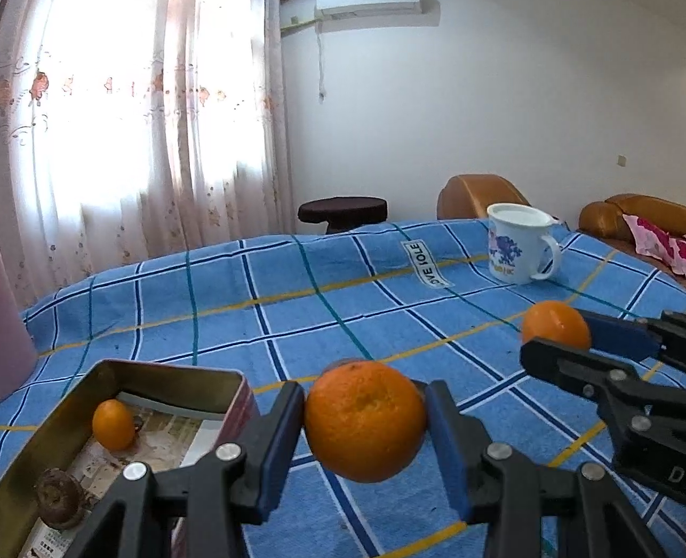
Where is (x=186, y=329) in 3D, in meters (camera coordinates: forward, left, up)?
(0.339, 0.179, -0.054)

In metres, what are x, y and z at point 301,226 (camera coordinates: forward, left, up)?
(2.578, 0.336, 0.424)

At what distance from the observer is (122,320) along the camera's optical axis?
344 mm

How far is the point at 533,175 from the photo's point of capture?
2178 mm

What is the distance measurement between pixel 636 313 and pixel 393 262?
33.2 cm

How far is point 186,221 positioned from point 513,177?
89.75 inches

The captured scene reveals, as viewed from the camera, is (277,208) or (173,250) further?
(277,208)

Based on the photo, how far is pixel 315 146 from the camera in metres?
2.44

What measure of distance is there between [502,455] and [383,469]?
0.04m

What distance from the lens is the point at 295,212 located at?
8.479 ft

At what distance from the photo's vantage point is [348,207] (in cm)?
206.5

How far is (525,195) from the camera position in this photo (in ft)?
7.37

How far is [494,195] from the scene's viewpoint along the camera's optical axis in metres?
1.30

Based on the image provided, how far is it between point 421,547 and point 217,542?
12.7cm

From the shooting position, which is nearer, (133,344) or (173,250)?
(133,344)

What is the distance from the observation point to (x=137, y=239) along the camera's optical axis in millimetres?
1124

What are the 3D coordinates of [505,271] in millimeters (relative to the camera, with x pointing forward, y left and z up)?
(412, -225, 14)

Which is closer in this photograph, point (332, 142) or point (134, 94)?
point (134, 94)

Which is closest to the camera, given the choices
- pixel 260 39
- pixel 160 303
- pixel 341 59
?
pixel 160 303

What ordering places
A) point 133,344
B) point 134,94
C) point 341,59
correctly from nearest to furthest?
point 133,344, point 134,94, point 341,59

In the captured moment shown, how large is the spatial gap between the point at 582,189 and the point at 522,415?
279.0cm

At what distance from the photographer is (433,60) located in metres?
2.02

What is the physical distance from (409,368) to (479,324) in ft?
0.34
